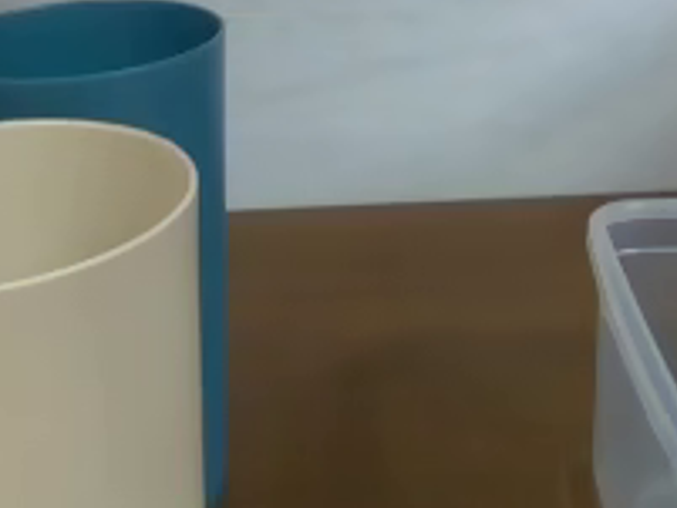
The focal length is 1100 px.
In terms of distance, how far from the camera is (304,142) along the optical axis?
0.62 meters

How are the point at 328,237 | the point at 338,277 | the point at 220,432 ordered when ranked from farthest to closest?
the point at 328,237 → the point at 338,277 → the point at 220,432

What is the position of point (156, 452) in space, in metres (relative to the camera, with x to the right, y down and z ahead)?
(-0.036, 0.039, 0.211)

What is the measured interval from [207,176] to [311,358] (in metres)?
0.18

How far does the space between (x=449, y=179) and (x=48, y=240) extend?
1.325 ft

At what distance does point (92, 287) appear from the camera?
0.603ft

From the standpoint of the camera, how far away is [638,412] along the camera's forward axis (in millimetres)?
293

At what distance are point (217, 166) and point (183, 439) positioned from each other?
119 mm

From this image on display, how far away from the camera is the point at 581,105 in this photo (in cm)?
62.5

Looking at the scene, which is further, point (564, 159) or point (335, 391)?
point (564, 159)

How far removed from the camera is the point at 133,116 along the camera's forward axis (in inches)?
11.44

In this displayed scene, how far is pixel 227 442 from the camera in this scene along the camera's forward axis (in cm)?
42.4

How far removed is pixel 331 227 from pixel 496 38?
0.436 feet

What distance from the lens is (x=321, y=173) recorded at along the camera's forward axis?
2.071ft

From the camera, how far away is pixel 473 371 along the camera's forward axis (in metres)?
0.47

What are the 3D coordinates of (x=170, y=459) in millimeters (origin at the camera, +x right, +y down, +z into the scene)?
(-34, 42, 217)

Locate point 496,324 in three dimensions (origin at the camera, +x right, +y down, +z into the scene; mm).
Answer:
(71, 33, 507)

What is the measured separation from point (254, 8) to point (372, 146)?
0.10 m

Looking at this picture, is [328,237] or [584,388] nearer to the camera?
[584,388]

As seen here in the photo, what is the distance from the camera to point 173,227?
197 millimetres

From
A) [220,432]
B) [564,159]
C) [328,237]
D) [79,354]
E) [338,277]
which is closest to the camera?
[79,354]

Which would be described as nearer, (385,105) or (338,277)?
(338,277)

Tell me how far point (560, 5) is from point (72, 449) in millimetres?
468
